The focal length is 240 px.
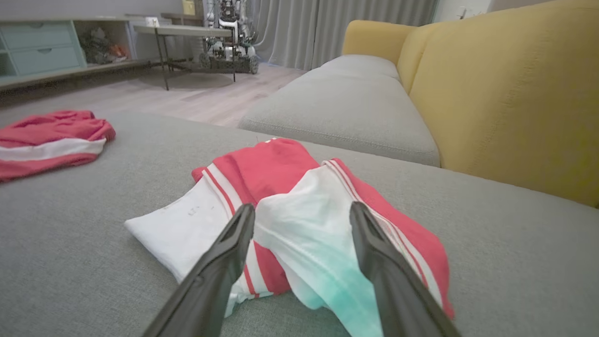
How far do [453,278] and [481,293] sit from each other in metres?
0.02

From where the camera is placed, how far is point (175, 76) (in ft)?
8.27

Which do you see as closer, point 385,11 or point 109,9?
point 109,9

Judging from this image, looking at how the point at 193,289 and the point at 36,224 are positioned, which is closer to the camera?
the point at 193,289

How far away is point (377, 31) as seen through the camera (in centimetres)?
251.6

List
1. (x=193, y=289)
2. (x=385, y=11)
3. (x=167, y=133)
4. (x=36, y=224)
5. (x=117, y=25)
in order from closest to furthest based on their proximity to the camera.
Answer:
(x=193, y=289) → (x=36, y=224) → (x=167, y=133) → (x=117, y=25) → (x=385, y=11)

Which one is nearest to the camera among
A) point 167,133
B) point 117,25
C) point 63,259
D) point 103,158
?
point 63,259

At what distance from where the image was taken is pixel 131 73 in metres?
2.51

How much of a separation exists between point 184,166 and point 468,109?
2.039 feet

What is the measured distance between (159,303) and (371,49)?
2.90 metres

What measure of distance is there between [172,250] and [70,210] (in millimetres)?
148

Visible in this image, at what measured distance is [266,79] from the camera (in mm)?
2834

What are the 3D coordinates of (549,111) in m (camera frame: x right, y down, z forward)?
(0.458, -0.106, 0.430)

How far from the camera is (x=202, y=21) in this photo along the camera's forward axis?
2952mm

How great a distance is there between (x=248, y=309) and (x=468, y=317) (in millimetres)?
172

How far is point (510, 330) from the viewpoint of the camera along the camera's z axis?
16.8 cm

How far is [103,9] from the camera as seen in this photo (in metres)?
2.21

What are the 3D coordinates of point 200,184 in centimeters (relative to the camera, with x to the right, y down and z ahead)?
(-11.0, 1.8, 26.3)

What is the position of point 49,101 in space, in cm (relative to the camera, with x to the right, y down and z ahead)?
(-174.1, -47.2, 162.2)

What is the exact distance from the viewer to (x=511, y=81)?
45.3 centimetres

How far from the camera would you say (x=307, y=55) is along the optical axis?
12.122ft

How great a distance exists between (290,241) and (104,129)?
377 millimetres

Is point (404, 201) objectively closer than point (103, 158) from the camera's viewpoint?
Yes
